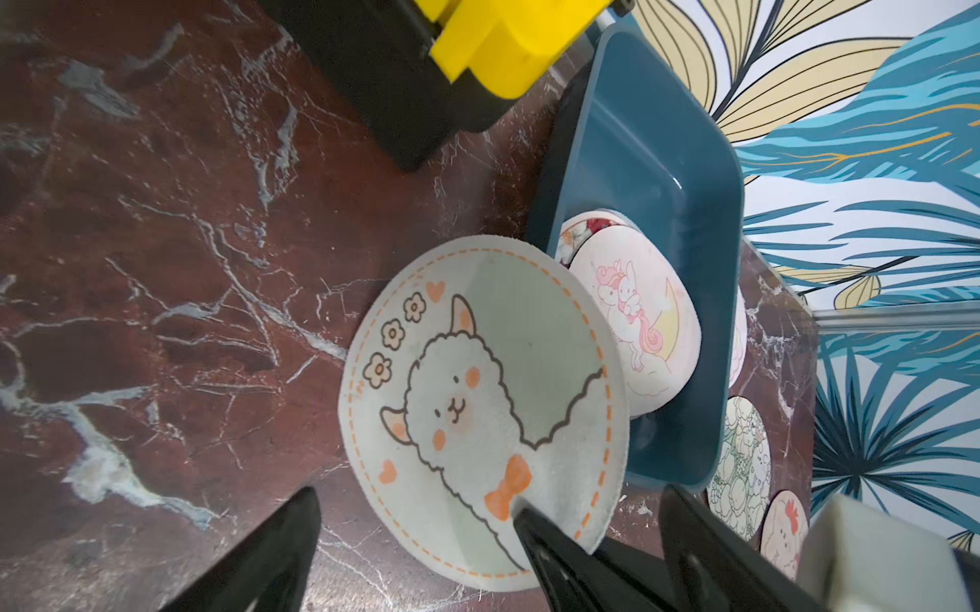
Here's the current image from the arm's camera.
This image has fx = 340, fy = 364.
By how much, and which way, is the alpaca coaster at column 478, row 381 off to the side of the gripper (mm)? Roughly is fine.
left: 6 mm
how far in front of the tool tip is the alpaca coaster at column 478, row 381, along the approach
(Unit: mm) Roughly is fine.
79 mm
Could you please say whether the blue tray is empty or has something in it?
The blue tray has some coasters in it.
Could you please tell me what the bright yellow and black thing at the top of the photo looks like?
Part of a yellow and black device
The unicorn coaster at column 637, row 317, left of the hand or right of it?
right
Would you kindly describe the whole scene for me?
A dark gripper is at a round coaster with a cartoon alpaca on it, above a reddish-brown marbled surface. Behind it is a blue tray with more decorated coasters inside, and others lie on the surface beside it. A yellow and black object is at the top, and a wall with a leafy pattern is on the right.
